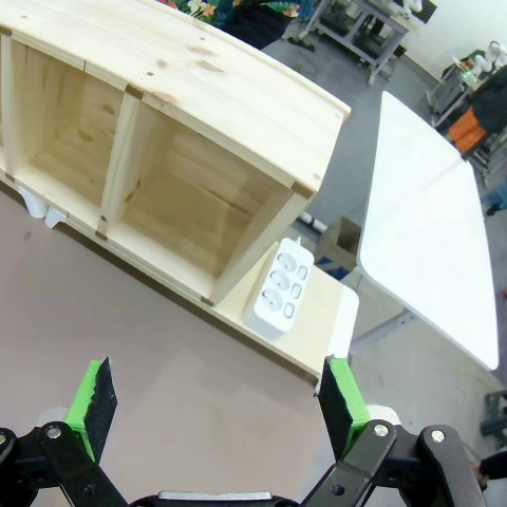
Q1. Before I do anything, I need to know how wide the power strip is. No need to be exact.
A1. 7 centimetres

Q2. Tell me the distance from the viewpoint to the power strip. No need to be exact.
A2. 60 centimetres

